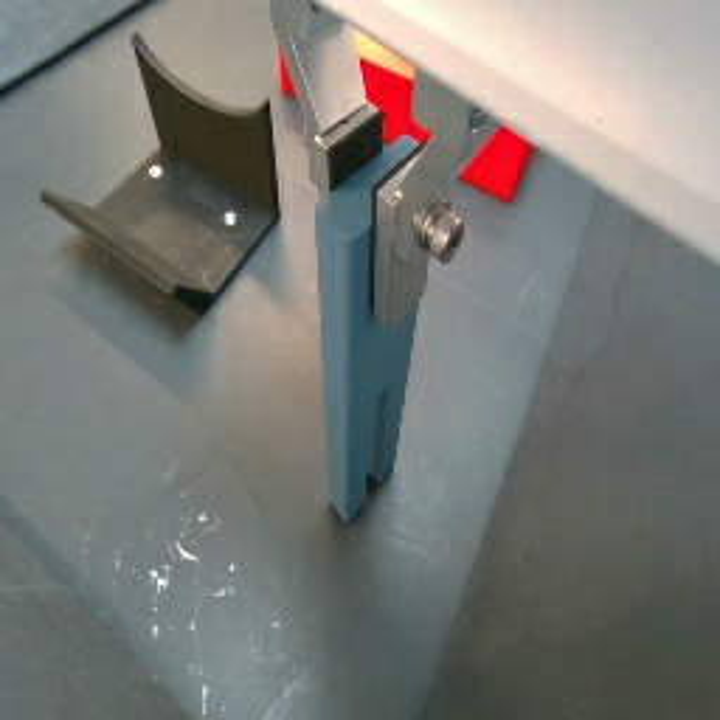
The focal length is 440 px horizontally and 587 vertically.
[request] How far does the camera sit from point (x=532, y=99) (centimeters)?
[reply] The camera is 7.0 cm from point (x=532, y=99).
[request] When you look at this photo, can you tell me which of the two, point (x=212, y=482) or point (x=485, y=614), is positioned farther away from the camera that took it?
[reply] point (x=212, y=482)
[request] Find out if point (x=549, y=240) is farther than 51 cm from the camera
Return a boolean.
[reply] false
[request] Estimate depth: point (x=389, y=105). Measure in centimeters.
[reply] The camera is 36.7 cm from point (x=389, y=105).
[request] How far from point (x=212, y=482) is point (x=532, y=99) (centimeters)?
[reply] roughly 22.4 cm
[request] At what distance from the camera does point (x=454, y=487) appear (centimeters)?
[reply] Approximately 25.1 cm.
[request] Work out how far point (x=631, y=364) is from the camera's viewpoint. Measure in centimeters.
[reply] Looks like 23.1 cm.
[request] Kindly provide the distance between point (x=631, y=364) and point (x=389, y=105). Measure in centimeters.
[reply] Estimated: 24.2 cm.
